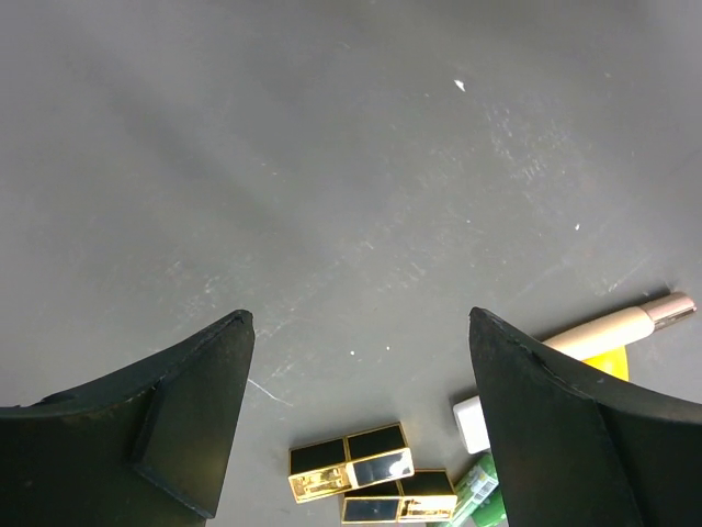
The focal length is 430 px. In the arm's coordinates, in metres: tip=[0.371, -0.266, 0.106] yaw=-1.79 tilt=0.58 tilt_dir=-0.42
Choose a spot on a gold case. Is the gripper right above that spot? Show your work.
Gold case: pixel (374, 456)
Spot straight below the gripper: (340, 253)
Gap right in the image ≈ 0.016 m
Gap up in the image ≈ -0.122 m
Image right, in the arm's axes = (cos(yaw), sin(yaw)) = (cos(-1.79), sin(-1.79)) = (-0.217, -0.976)
Image up, in the arm's axes = (-sin(yaw), cos(yaw)) = (0.976, -0.217)
Move = gap right × image right + gap up × image up = 0.016 × (-0.217, -0.976) + (-0.122) × (0.976, -0.217) = (-0.123, 0.011) m
Goal = tip + move = (0.371, -0.266) + (-0.123, 0.011) = (0.248, -0.255) m
Distance to move = √((-0.123)² + 0.011²) = 0.123 m
Lined up (within 0.02 m)? 0.123 ≥ 0.02, so no
